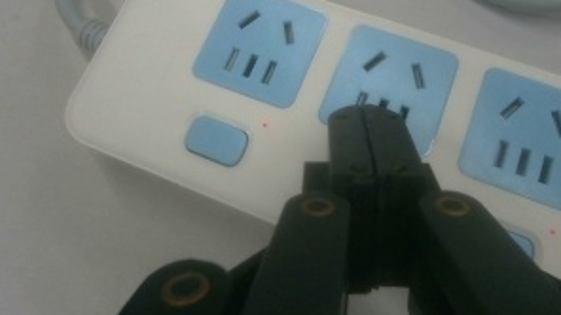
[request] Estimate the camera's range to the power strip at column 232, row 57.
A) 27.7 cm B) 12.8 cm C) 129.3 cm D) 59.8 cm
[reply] B
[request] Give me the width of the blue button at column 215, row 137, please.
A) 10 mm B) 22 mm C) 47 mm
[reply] A
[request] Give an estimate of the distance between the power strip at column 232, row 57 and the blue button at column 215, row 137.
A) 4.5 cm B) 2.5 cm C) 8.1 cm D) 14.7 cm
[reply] B
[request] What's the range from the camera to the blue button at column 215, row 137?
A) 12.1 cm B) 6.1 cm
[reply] A
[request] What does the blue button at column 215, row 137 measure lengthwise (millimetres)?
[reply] 17 mm
